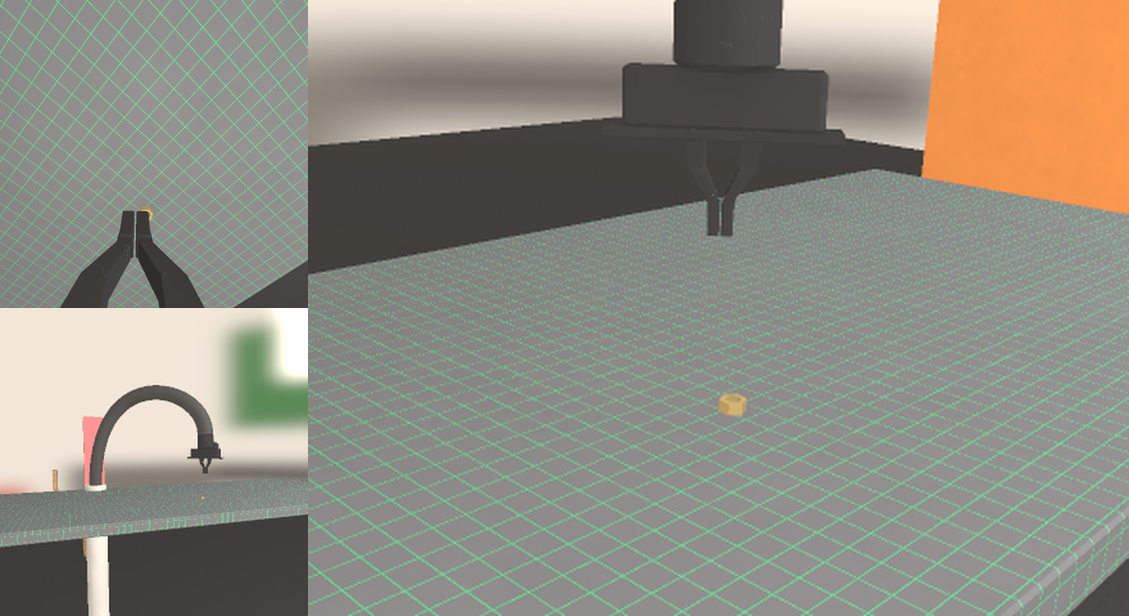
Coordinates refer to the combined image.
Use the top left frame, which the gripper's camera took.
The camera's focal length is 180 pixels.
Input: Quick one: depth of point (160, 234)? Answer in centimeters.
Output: Close to 20.2 centimeters.
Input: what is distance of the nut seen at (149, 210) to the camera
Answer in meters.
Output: Close to 0.183 meters.
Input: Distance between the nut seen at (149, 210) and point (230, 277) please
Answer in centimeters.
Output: That's roughly 14.5 centimeters.
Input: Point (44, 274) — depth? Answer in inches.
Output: 8.2 inches.
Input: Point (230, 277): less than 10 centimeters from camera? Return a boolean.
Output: False
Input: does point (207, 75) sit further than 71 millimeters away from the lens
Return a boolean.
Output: True
